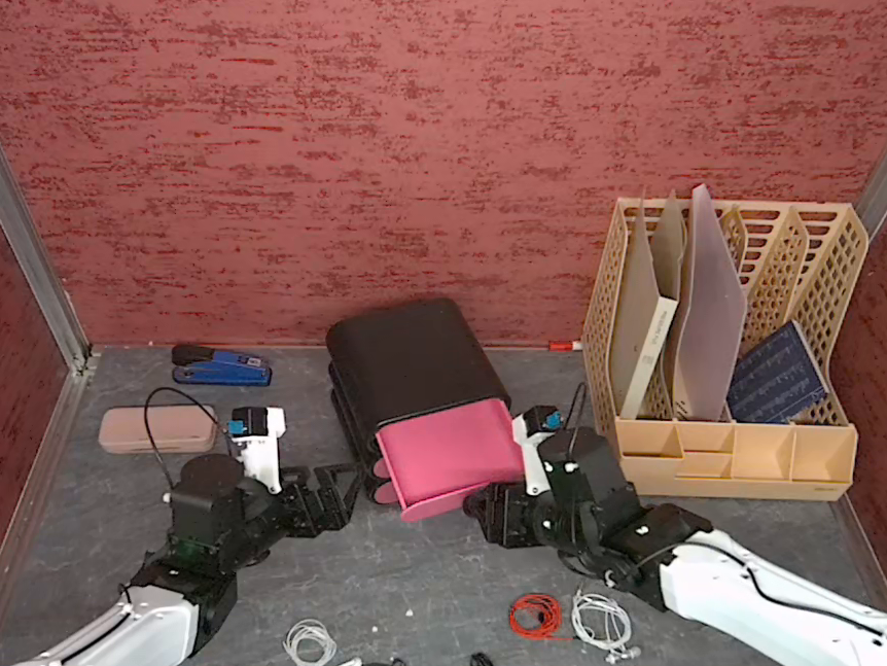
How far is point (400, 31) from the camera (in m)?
0.87
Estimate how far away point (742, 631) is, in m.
0.55
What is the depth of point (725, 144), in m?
0.99
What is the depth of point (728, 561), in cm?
57.1
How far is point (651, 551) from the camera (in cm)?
60.5
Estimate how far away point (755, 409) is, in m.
1.06
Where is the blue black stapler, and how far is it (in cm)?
(206, 364), 117.5 cm
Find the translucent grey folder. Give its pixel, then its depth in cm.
(708, 336), 104.5 cm
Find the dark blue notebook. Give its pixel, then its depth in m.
(776, 378), 1.039 m
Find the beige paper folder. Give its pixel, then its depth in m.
(653, 284), 0.880 m
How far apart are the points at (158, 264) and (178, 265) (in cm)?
3.1
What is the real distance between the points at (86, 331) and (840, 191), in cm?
117.0
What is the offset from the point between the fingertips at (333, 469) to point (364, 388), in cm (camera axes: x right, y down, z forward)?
3.1, -9.9, 10.7
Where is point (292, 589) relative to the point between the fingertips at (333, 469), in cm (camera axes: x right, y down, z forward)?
-6.3, 16.2, 10.2
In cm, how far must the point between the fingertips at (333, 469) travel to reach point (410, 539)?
20.2
